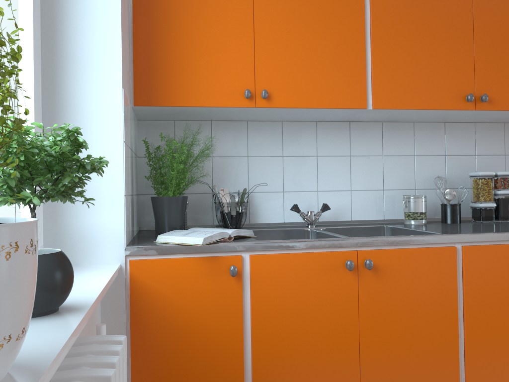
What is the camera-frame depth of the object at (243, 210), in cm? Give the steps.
Opposite edges: (245, 197), (242, 226)
True span across the view ≈ 14.6 cm
Span in pixels = √((245 − 242)² + (226 − 197)²) = 29 px
Focal length ≈ 440 px
Depth = focal length × true span ÷ span in pixels = 440 × 14.6 ÷ 29 = 221.5 cm
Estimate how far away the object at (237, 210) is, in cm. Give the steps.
Opposite edges: (237, 194), (237, 227)
True span across the view ≈ 16.6 cm
Span in pixels = 227 − 194 = 33 px
Depth = focal length × true span ÷ span in pixels = 440 × 16.6 ÷ 33 = 221.3 cm
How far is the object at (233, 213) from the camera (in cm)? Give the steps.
Opposite edges: (233, 194), (233, 227)
True span across the view ≈ 16.3 cm
Span in pixels = 227 − 194 = 33 px
Depth = focal length × true span ÷ span in pixels = 440 × 16.3 ÷ 33 = 217.3 cm
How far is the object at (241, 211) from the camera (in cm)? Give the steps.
Opposite edges: (238, 202), (237, 228)
True span across the view ≈ 12.9 cm
Span in pixels = √((238 − 237)² + (228 − 202)²) = 26 px
Depth = focal length × true span ÷ span in pixels = 440 × 12.9 ÷ 26 = 218.3 cm
